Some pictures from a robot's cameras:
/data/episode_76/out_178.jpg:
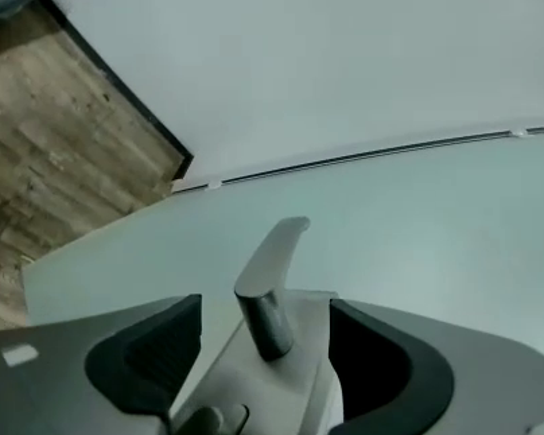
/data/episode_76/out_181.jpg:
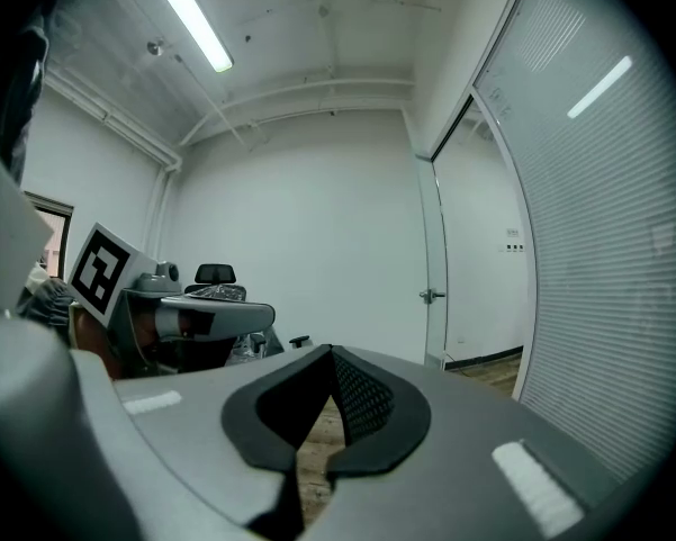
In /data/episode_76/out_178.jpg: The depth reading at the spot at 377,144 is 65.6 centimetres.
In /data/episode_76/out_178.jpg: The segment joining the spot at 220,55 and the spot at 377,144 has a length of 68.9 centimetres.
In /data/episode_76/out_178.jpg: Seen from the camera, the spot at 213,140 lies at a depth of 102.8 centimetres.
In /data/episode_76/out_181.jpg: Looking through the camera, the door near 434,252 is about 145.2 centimetres away.
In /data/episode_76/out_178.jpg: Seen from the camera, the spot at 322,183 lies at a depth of 69.8 centimetres.
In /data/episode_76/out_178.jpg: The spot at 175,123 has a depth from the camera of 96.2 centimetres.
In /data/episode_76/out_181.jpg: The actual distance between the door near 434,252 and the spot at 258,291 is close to 181.8 centimetres.
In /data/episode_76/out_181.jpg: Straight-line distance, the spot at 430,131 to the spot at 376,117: 92.8 centimetres.
